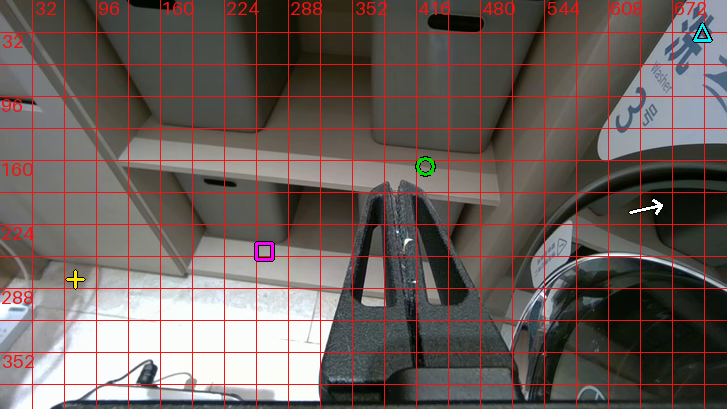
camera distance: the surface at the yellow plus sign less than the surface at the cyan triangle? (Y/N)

N

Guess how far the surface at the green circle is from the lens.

Around 71.4 centimeters

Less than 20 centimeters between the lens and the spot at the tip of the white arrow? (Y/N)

N

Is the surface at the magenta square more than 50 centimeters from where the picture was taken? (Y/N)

Y

